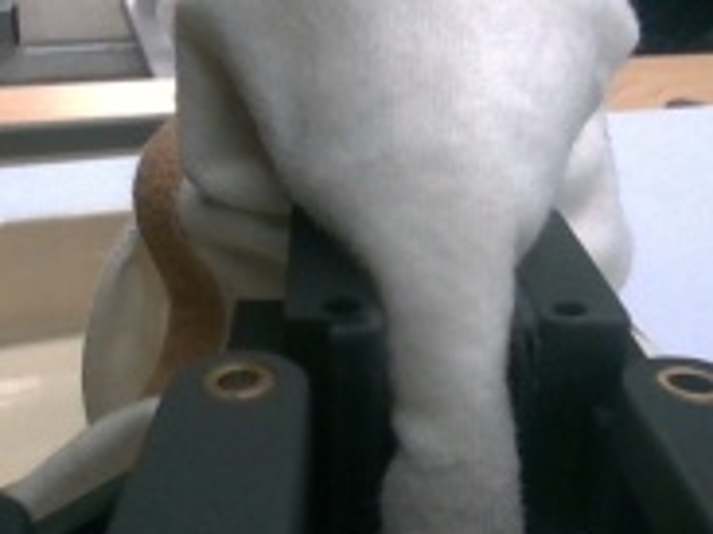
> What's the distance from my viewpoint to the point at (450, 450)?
Approx. 3.3 inches
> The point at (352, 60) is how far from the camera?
Approx. 3.9 inches
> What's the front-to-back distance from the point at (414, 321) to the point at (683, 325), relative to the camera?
Approx. 12.4 inches
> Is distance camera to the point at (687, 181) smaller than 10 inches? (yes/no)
No
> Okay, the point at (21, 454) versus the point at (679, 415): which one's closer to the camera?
The point at (679, 415)
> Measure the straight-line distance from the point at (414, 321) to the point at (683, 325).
Approx. 13.8 inches
